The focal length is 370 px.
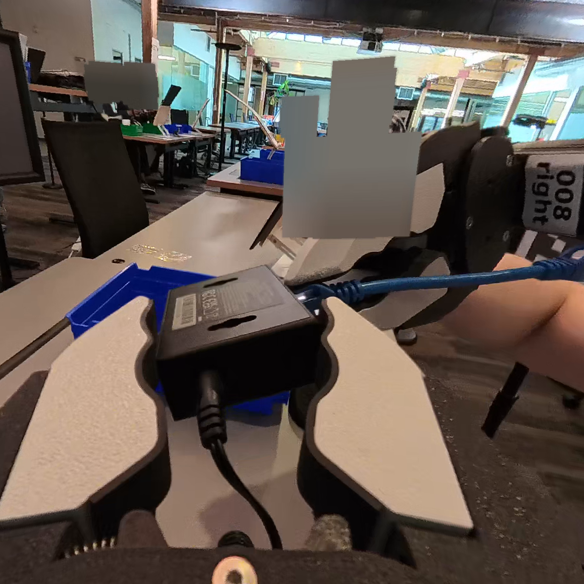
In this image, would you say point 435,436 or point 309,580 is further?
point 435,436

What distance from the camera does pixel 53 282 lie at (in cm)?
71.5

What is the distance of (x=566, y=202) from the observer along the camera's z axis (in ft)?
0.680

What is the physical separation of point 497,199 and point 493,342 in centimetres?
24.0

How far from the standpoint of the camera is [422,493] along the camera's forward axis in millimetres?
66

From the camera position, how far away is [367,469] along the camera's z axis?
69 mm

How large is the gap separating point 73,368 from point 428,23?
6599 millimetres

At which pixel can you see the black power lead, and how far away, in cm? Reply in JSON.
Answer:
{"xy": [217, 421], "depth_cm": 9.9}

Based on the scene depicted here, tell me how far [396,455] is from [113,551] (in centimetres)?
5.2

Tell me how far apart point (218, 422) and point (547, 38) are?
6.937 m

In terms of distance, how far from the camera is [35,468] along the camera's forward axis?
0.058 meters

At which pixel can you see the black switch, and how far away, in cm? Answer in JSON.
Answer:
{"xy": [238, 327], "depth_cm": 11.8}

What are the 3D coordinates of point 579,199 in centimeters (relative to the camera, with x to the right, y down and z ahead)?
(13.2, -4.1, 20.1)

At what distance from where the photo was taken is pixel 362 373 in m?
0.094

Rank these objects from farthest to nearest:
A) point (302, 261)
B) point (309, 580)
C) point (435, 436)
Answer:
point (302, 261)
point (435, 436)
point (309, 580)

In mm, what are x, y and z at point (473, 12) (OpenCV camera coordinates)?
(2190, -3448, 5364)

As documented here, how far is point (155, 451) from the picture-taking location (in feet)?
0.215

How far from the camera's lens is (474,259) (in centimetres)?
21.6

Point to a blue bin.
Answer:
(132, 292)
